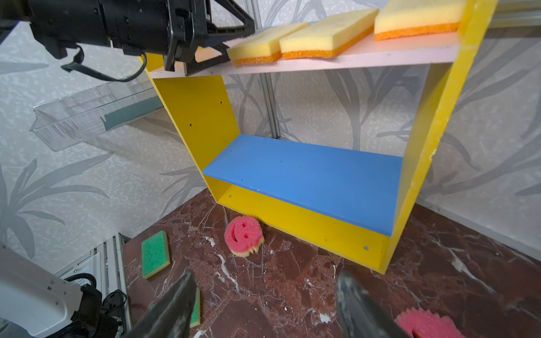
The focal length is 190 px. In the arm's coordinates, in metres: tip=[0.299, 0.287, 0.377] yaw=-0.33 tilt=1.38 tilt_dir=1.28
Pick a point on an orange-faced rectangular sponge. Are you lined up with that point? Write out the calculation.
Orange-faced rectangular sponge: pixel (408, 18)
Going straight down, the gripper lands: below the picture
Error right in the picture: about 0.161 m
Error up in the picture: about 0.185 m
Picture right, in the arm's axes = (cos(yaw), sin(yaw)) = (cos(-0.33), sin(-0.33)) = (0.946, -0.324)
Picture up, in the arm's axes = (-sin(yaw), cos(yaw)) = (0.324, 0.946)
Move = error right * picture right + error up * picture up = 0.161 * (0.946, -0.324) + 0.185 * (0.324, 0.946) = (0.212, 0.123) m
Goal = tip + move = (0.299, 0.287) + (0.212, 0.123) = (0.511, 0.410) m
Distance to move = sqrt(0.212^2 + 0.123^2) = 0.245 m
Lined up (within 0.02 m)? 0.245 >= 0.02, so no
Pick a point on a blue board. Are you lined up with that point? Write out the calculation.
Blue board: pixel (342, 183)
Going straight down, the gripper lands: below the picture
Error right in the picture: about 0.135 m
Error up in the picture: about 0.268 m
Picture right, in the arm's axes = (cos(yaw), sin(yaw)) = (cos(-0.33), sin(-0.33)) = (0.946, -0.324)
Picture up, in the arm's axes = (-sin(yaw), cos(yaw)) = (0.324, 0.946)
Move = error right * picture right + error up * picture up = 0.135 * (0.946, -0.324) + 0.268 * (0.324, 0.946) = (0.215, 0.210) m
Goal = tip + move = (0.299, 0.287) + (0.215, 0.210) = (0.514, 0.497) m
Distance to move = sqrt(0.215^2 + 0.210^2) = 0.301 m
Lined up (within 0.02 m)? 0.301 >= 0.02, so no
